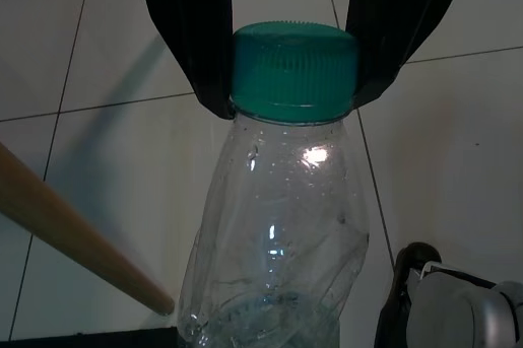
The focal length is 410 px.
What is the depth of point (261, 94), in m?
0.087
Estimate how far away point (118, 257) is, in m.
0.384
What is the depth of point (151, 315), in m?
0.535
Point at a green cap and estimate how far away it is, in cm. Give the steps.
Pixel: (296, 69)
Endpoints: (234, 69), (355, 76)
Size in pixels = √((355 − 234)² + (76 − 69)²) = 121 px
Physical size ≈ 2.7 cm
Distance from the camera = focal length × physical size / size in pixels = 410 × 2.7 / 121 = 9.1 cm
